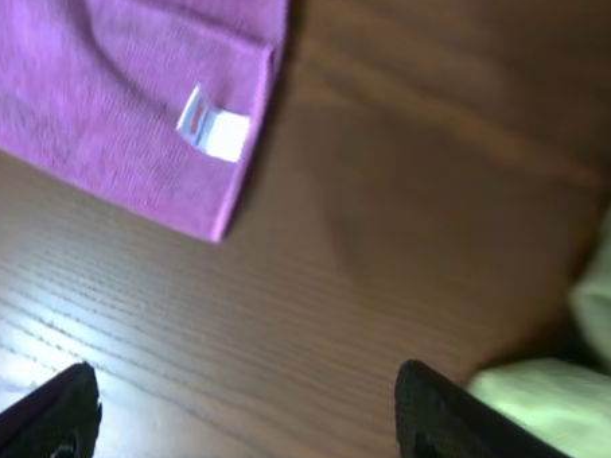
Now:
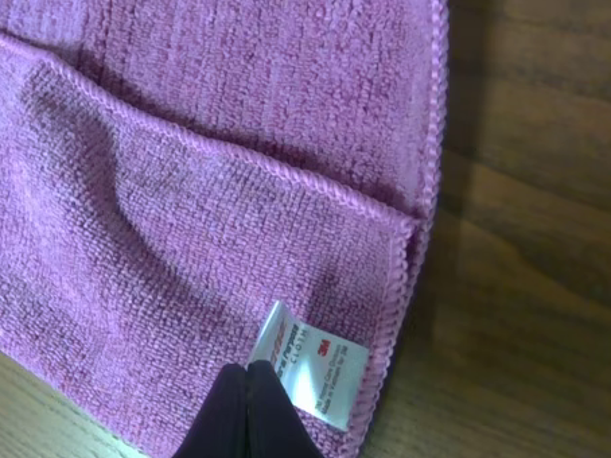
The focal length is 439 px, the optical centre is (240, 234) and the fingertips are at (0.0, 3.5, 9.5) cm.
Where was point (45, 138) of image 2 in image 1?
out of view
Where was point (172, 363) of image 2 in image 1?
[138, 130]
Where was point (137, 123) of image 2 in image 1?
out of view
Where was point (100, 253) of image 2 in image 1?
[88, 65]
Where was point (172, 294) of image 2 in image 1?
[135, 94]
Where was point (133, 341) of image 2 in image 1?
[111, 121]
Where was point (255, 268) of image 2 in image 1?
[184, 82]
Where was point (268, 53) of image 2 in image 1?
out of view
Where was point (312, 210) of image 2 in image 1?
[216, 50]
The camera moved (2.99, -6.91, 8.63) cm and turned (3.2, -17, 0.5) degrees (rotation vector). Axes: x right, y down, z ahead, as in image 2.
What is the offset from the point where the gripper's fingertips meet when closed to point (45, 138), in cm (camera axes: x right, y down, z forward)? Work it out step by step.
Same point in image 1: out of view, so can't triangulate
Depth by eye ≈ 13.0 cm
Right of the camera = (x − centre x) × depth ÷ focal length = (45 − 240) × 13.0 ÷ 439 = -5.8 cm
Down from the camera = (y − centre y) × depth ÷ focal length = (138 − 234) × 13.0 ÷ 439 = -2.8 cm
Offset = (right, down, depth) − fingertips = (-5.8, -2.8, 13.0) − (0.0, 3.5, 9.5) = (-5.8, -6.3, 3.5) cm
Between the fingers? no
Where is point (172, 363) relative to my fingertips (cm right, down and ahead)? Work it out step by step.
Same point in image 1: (138, 130)
Lens distortion: small
Without the rotation = (138, 130) rotated by (-3.2, 17, -0.5) degrees = (270, 158)
Disparity in y = 158 − 363 = -205 px
Pixels from centre = 158 − 234 = -76 px
Depth = (focal length × move down − pixels from centre × move ahead) ÷ disparity = (439 × (-6.91) − (-76) × 8.63) ÷ (-205) = (-3033.49 − (-655.88)) ÷ (-205) = -2377.61 ÷ (-205) = 11.6 cm
Right of the camera = (x − centre x) × depth ÷ focal length = (172 − 240) × 11.6 ÷ 439 = -1.8 cm
Down from the camera = (y − centre y) × depth ÷ focal length = (363 − 234) × 11.6 ÷ 439 = 3.4 cm
Offset = (right, down, depth) − fingertips = (-1.8, 3.4, 11.6) − (0.0, 3.5, 9.5) = (-1.8, -0.1, 2.1) cm
Between the fingers? no
